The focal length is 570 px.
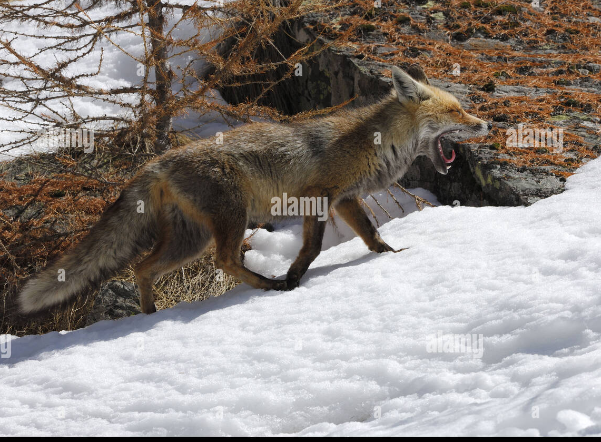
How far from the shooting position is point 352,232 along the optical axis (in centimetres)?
766

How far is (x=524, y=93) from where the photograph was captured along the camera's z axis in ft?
26.1

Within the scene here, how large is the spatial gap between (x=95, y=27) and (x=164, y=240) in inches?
98.9

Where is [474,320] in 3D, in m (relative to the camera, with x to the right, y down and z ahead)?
(1.16, 0.67, 3.79)

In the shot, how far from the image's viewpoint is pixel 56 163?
817 cm

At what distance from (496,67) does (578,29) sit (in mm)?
2250

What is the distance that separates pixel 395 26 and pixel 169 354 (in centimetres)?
716

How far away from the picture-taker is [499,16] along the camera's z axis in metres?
9.90

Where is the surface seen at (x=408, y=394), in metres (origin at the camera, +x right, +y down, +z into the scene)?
(0.63, 1.01, 3.27)

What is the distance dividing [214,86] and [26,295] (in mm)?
3231

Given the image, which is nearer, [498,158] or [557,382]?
[557,382]

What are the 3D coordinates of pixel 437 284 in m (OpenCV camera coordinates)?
(1.07, 0.50, 4.45)

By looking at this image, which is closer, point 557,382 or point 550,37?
point 557,382

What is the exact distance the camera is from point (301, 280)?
5.37 m

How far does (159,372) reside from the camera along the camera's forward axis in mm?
3978

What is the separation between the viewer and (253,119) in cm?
798

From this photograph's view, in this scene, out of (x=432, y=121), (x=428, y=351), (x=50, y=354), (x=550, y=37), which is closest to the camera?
(x=428, y=351)

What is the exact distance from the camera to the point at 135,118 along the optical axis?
7.49 m

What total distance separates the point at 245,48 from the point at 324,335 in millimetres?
3556

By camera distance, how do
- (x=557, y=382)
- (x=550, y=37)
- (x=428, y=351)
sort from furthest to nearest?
(x=550, y=37) > (x=428, y=351) > (x=557, y=382)

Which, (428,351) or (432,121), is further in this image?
(432,121)

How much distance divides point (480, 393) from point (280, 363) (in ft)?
4.42

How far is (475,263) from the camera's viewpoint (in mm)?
4603
